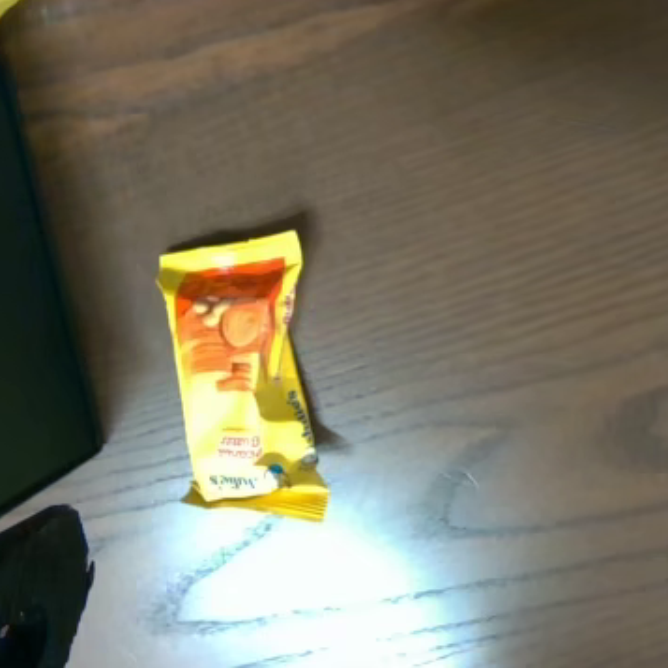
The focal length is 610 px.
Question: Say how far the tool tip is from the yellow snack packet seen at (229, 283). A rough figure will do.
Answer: ~7in

